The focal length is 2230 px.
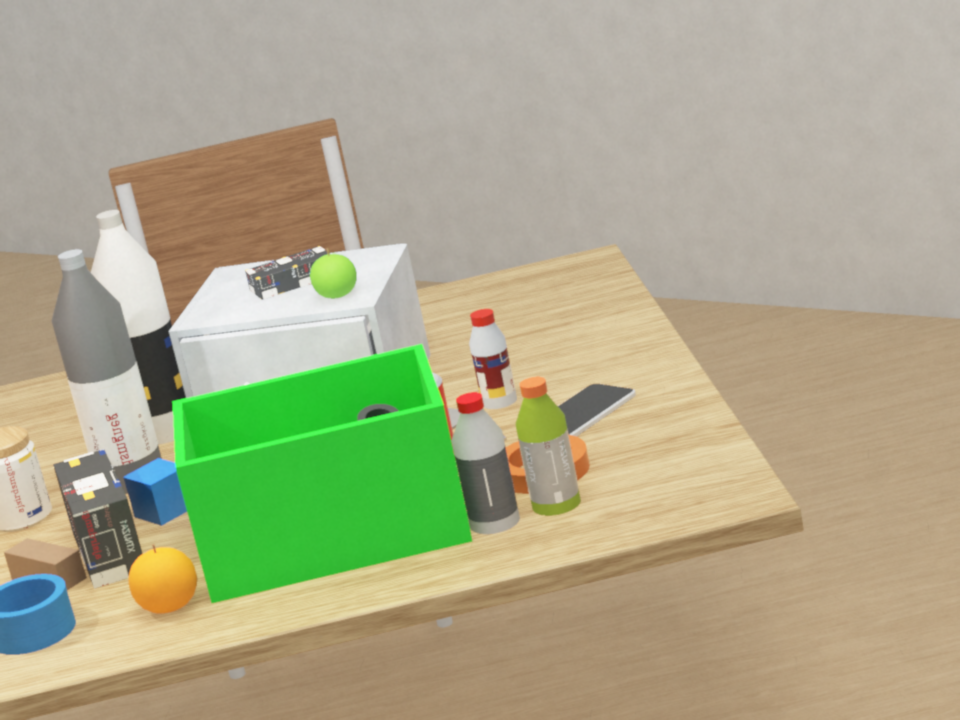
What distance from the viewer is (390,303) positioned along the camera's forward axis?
2883 millimetres

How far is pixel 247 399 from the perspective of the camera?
2.609m

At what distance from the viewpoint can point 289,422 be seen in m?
2.626

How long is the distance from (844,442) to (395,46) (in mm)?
1702

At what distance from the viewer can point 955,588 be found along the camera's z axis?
3.761m

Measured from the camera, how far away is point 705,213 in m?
5.113

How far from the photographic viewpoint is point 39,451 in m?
3.008

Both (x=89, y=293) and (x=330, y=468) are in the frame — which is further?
(x=89, y=293)

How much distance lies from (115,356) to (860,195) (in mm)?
2477

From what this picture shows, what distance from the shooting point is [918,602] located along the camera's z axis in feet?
12.275

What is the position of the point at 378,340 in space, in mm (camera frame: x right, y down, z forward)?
(-128, -25, 2818)

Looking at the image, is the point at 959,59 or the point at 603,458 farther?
the point at 959,59

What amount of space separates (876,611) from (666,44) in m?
1.699

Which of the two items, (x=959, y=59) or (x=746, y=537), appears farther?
(x=959, y=59)

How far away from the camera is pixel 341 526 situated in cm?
247.4

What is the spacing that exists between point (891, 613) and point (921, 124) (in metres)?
1.356

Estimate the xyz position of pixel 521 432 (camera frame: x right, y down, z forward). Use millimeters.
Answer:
(47, 81, 2499)
